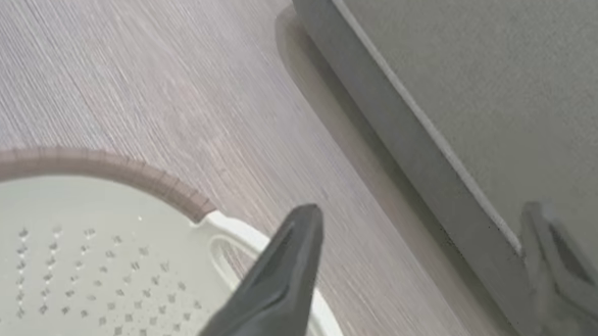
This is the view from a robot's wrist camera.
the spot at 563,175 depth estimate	14.1 inches
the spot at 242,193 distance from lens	18.2 inches
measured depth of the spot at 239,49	21.8 inches
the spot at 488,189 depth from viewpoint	16.2 inches
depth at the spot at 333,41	19.9 inches
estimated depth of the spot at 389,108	18.6 inches
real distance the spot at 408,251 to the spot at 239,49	10.8 inches
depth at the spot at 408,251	20.1 inches
